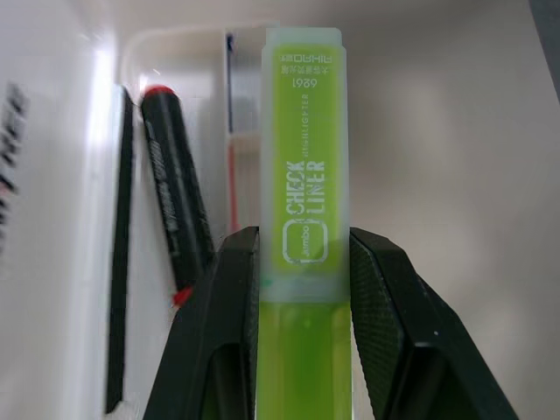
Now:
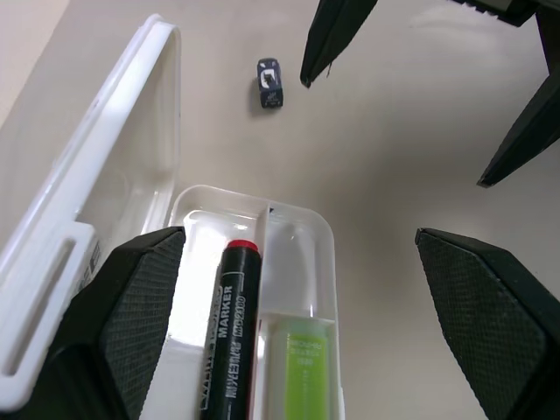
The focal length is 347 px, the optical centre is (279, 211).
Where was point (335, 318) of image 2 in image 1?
hidden
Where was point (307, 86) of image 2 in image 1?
out of view
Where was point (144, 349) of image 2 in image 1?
on the gripper
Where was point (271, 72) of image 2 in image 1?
out of view
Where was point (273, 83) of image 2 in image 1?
out of view
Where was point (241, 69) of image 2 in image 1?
out of view
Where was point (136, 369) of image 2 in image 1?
on the gripper
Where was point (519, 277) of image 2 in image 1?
on the gripper
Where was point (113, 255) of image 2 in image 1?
on the gripper
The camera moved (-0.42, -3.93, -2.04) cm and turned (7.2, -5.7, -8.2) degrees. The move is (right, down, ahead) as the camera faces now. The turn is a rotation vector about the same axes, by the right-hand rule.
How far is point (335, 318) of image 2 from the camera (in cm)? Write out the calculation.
In image 1: hidden, so can't triangulate
Estimated depth ≈ 17.1 cm
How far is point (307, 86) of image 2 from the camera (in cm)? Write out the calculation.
In image 1: out of view, so can't triangulate
Estimated depth ≈ 13.7 cm
